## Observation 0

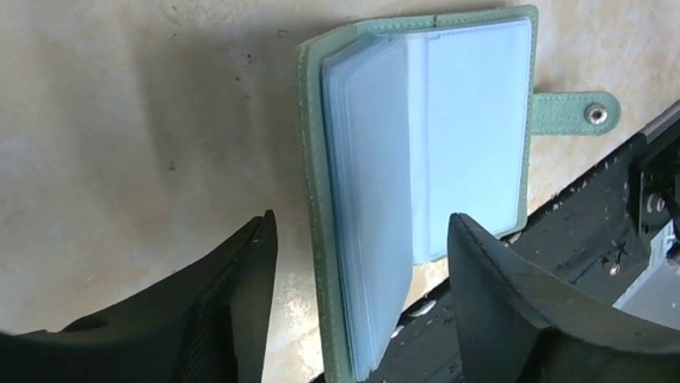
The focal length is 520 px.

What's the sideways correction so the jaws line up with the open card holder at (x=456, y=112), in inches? 1.4 in right.
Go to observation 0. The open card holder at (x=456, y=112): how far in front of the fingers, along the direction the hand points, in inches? Approximately 2.4 in.
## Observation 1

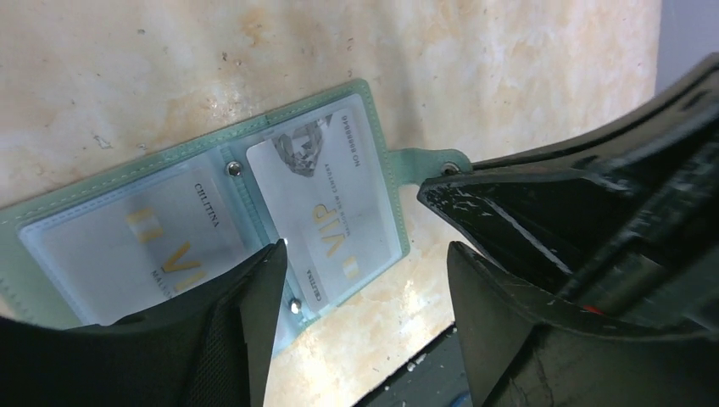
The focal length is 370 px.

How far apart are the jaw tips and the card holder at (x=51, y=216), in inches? Approximately 4.3 in.
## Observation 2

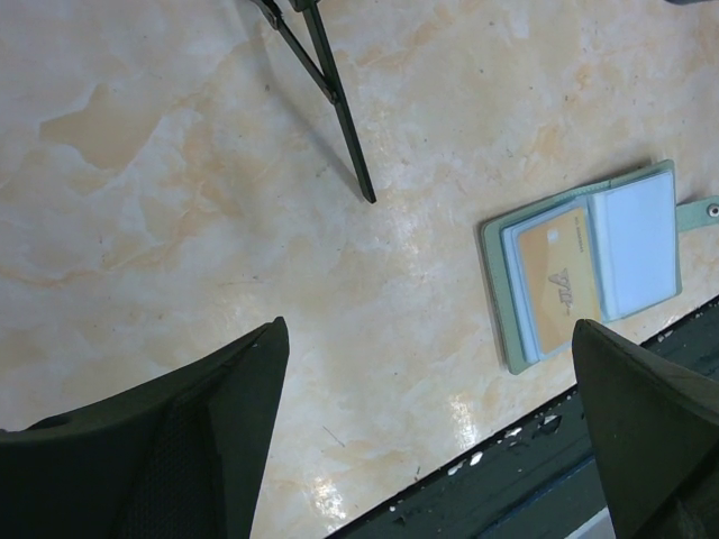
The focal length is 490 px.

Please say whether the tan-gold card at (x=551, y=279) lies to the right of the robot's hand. Yep.
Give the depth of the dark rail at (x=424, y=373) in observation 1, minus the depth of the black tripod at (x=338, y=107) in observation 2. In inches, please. 1.9 in.
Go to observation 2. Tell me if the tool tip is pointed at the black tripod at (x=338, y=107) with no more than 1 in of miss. Nope.
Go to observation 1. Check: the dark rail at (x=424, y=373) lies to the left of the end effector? Nope.
